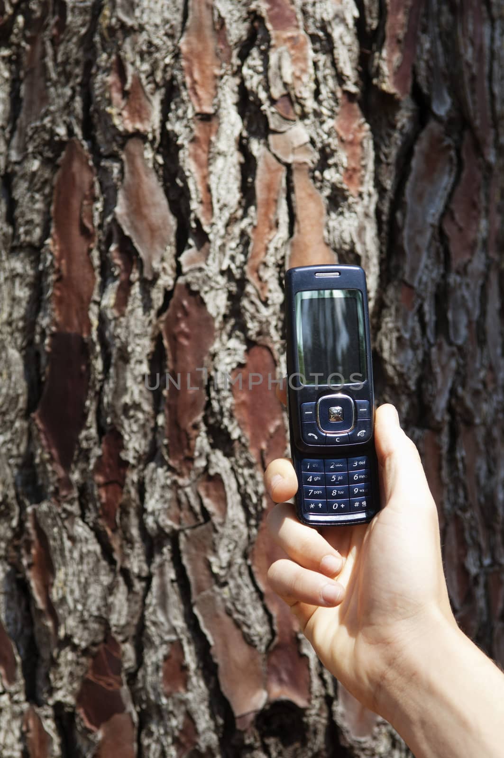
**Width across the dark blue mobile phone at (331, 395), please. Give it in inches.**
About 1.7 in

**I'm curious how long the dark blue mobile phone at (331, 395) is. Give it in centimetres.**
About 13.3 cm

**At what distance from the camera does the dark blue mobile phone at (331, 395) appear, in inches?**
About 20.0 in

